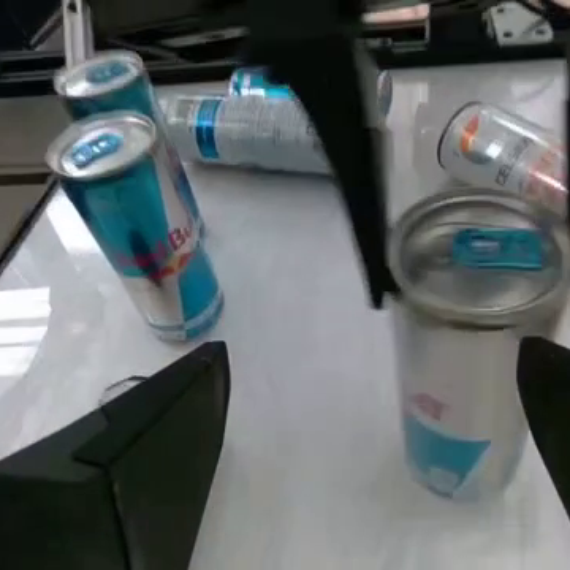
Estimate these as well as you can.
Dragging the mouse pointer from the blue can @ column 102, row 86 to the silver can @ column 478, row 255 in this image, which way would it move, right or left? right
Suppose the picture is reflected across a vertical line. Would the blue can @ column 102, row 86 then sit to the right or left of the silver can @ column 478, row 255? right
